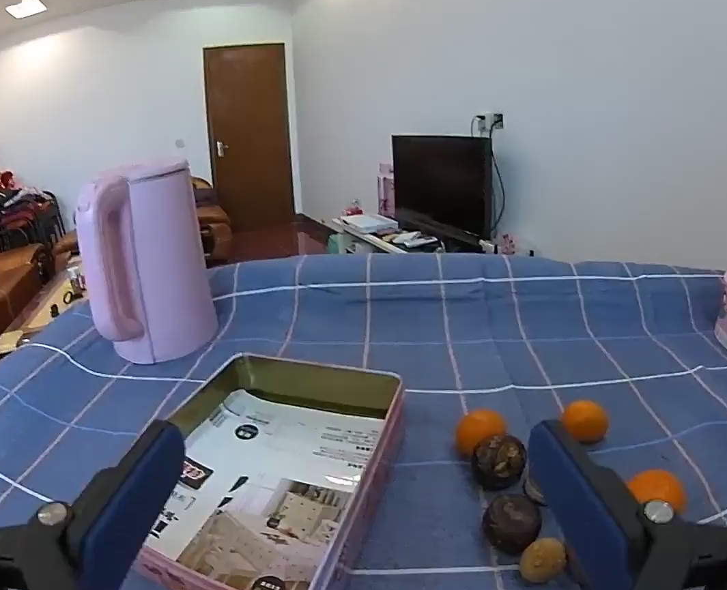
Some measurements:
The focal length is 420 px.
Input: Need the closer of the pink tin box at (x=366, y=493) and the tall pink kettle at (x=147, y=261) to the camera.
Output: the pink tin box
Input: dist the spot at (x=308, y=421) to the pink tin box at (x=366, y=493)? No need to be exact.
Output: 12 cm
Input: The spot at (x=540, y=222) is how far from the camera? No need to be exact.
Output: 159 cm
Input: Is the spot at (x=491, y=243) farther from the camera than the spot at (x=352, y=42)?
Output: no
